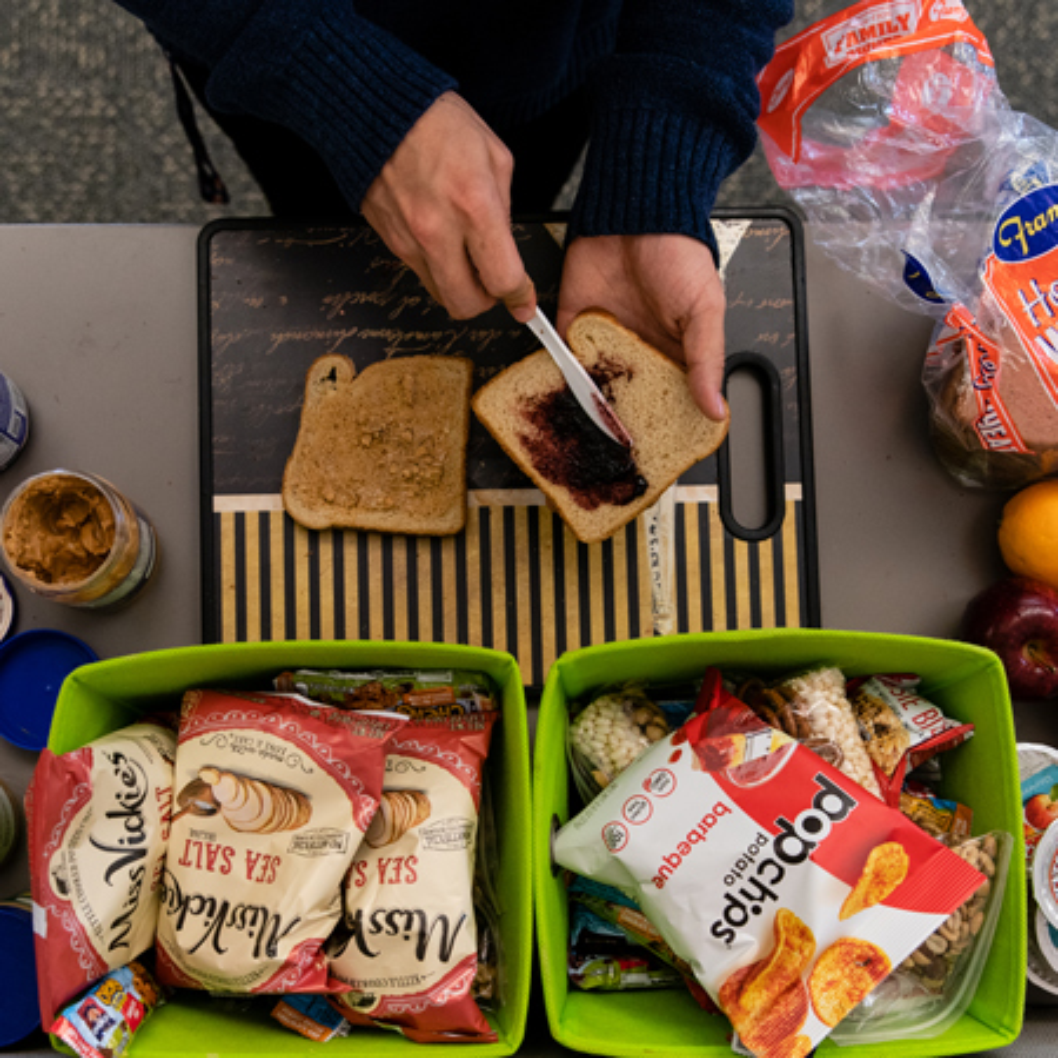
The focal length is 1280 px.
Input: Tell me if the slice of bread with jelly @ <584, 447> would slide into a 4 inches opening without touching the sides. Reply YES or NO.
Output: NO
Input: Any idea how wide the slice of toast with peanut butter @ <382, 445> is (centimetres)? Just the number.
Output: 13.1
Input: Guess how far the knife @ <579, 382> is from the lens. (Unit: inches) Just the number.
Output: 28.9
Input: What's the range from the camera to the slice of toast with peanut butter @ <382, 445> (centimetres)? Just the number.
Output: 77.0
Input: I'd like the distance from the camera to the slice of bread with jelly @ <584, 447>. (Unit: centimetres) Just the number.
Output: 75.0
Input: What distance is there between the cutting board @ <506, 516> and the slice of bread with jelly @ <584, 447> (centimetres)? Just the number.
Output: 6.4
